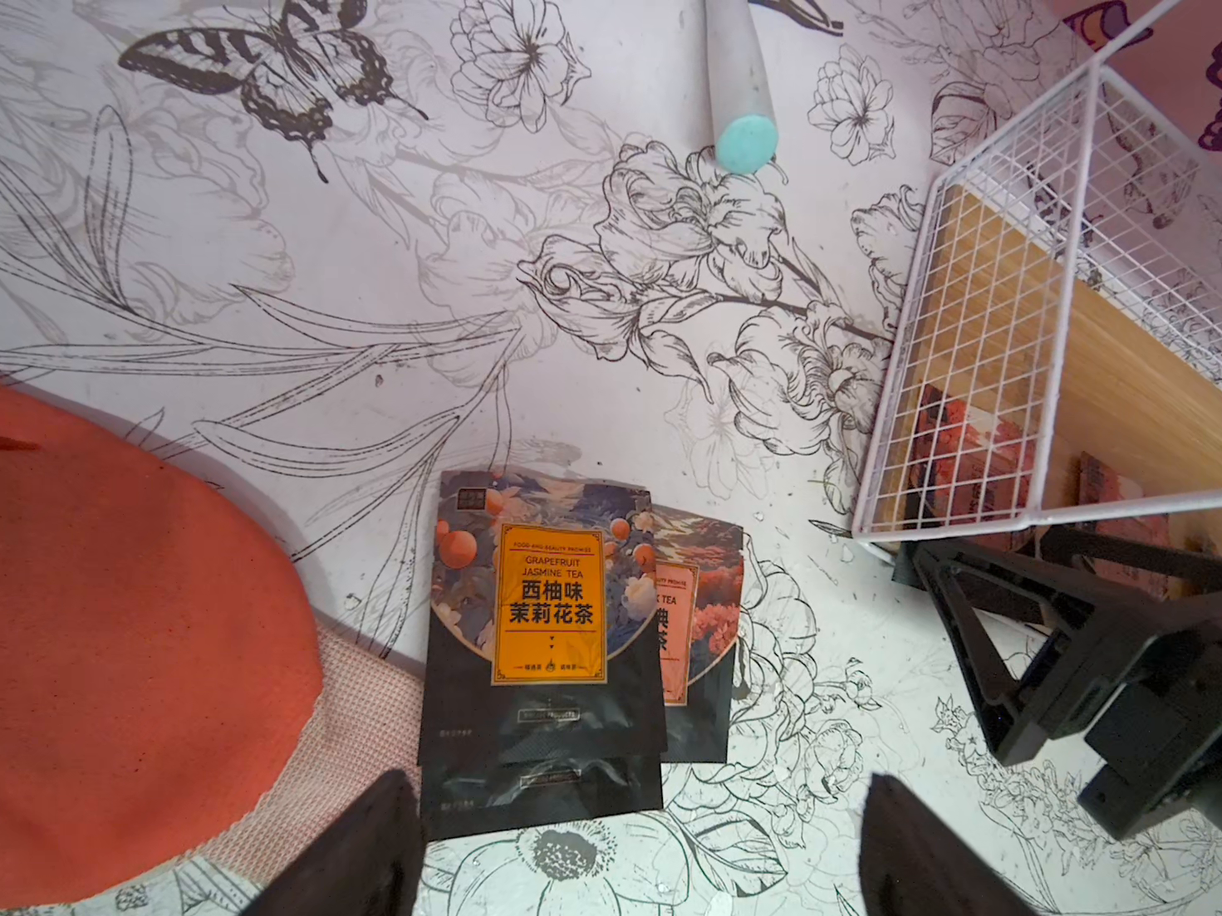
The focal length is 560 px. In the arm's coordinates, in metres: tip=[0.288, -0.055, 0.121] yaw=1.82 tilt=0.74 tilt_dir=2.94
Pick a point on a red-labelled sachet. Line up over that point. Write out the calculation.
Red-labelled sachet: at (701, 638)
Spot straight below the gripper: (541, 709)
Gap right in the image ~ 0.067 m
Gap up in the image ~ 0.018 m
Image right, in the arm's axes = (cos(yaw), sin(yaw)) = (cos(1.82), sin(1.82)) = (-0.247, 0.969)
Image up, in the arm's axes = (-sin(yaw), cos(yaw)) = (-0.969, -0.247)
Move = gap right * image right + gap up * image up = 0.067 * (-0.247, 0.969) + 0.018 * (-0.969, -0.247) = (-0.034, 0.060) m
Target = tip + move = (0.288, -0.055) + (-0.034, 0.060) = (0.254, 0.005) m
Length of the move = sqrt((-0.034)**2 + 0.060**2) = 0.069 m
Lined up to begin with (within 0.02 m)? 0.069 >= 0.02, so no
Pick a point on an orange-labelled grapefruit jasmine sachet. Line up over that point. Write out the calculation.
Orange-labelled grapefruit jasmine sachet: at (550, 604)
Spot straight below the gripper: (541, 709)
Gap right in the image ~ 0.004 m
Gap up in the image ~ 0.031 m
Image right, in the arm's axes = (cos(yaw), sin(yaw)) = (cos(1.82), sin(1.82)) = (-0.247, 0.969)
Image up, in the arm's axes = (-sin(yaw), cos(yaw)) = (-0.969, -0.247)
Move = gap right * image right + gap up * image up = 0.004 * (-0.247, 0.969) + 0.031 * (-0.969, -0.247) = (-0.031, -0.004) m
Target = tip + move = (0.288, -0.055) + (-0.031, -0.004) = (0.257, -0.059) m
Length of the move = sqrt((-0.031)**2 + (-0.004)**2) = 0.031 m
Lined up to begin with (within 0.02 m)? 0.031 >= 0.02, so no
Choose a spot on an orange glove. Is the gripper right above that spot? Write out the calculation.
Orange glove: at (70, 646)
Spot straight below the gripper: (541, 709)
Gap right in the image ~ -0.123 m
Gap up in the image ~ 0.022 m
Image right, in the arm's axes = (cos(yaw), sin(yaw)) = (cos(1.82), sin(1.82)) = (-0.247, 0.969)
Image up, in the arm's axes = (-sin(yaw), cos(yaw)) = (-0.969, -0.247)
Move = gap right * image right + gap up * image up = -0.123 * (-0.247, 0.969) + 0.022 * (-0.969, -0.247) = (0.009, -0.125) m
Target = tip + move = (0.288, -0.055) + (0.009, -0.125) = (0.297, -0.180) m
Length of the move = sqrt(0.009**2 + (-0.125)**2) = 0.125 m
Lined up (within 0.02 m)? 0.125 >= 0.02, so no
